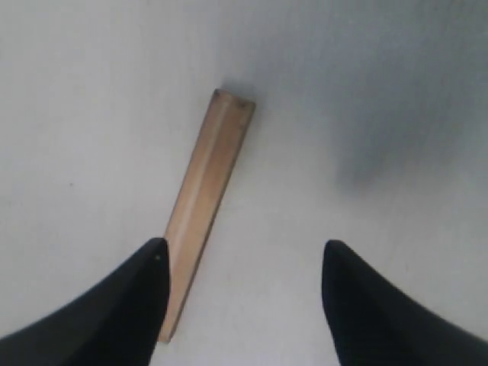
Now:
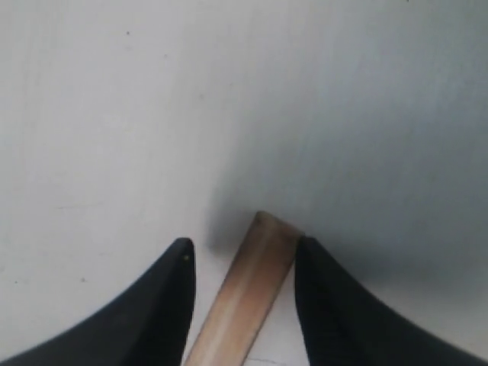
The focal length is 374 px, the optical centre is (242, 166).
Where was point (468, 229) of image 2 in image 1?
[374, 87]
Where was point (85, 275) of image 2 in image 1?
[107, 187]
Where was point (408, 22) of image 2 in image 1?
out of view
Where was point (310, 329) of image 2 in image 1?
on the gripper
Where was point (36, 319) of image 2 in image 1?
[72, 232]
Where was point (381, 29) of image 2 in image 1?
out of view
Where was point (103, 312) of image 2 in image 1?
on the gripper
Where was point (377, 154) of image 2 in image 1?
[310, 48]
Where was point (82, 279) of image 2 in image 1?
[105, 190]
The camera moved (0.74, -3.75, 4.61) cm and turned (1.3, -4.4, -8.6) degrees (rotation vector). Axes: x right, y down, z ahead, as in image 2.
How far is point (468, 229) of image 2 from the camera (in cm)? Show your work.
Same point in image 1: (374, 87)
Lens distortion: small
Without the rotation = (374, 87) rotated by (-1.3, 4.4, 8.6) degrees = (417, 117)
Disparity in y = 117 - 229 = -112 px
Pixels from centre = 117 - 166 = -49 px
Depth = (focal length × move down - pixels from centre × move ahead) / disparity = (374 × (-3.75) - (-49) × 4.61) / (-112) = (-1402.5 - (-225.89)) / (-112) = -1176.61 / (-112) = 10.5 cm
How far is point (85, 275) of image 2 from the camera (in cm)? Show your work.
Same point in image 1: (107, 187)
Lens distortion: small
Without the rotation = (107, 187) rotated by (-1.3, 4.4, 8.6) degrees = (136, 177)
Disparity in y = 177 - 275 = -98 px
Pixels from centre = 177 - 166 = 11 px
Depth = (focal length × move down - pixels from centre × move ahead) / disparity = (374 × (-3.75) - 11 × 4.61) / (-98) = (-1402.5 - 50.71) / (-98) = -1453.21 / (-98) = 14.8 cm
